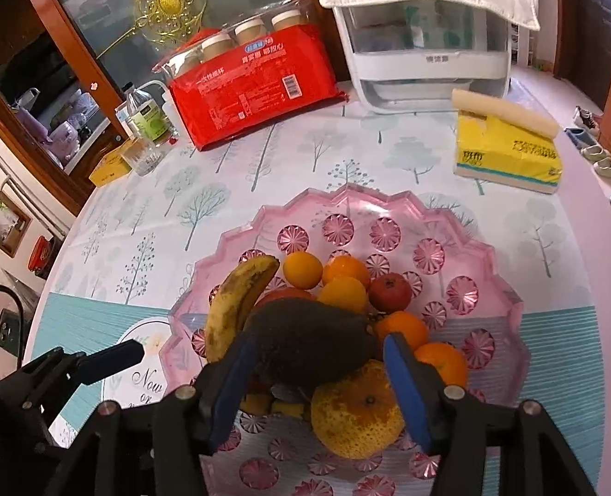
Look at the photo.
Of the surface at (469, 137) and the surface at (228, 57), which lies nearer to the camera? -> the surface at (469, 137)
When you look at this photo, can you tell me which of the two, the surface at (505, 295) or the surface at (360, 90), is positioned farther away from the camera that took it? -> the surface at (360, 90)
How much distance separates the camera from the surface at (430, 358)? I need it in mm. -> ~154 mm
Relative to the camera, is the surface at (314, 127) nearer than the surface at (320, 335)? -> no
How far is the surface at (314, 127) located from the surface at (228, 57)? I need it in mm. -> ~201 mm
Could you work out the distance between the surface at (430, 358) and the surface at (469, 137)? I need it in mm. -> ~248 mm
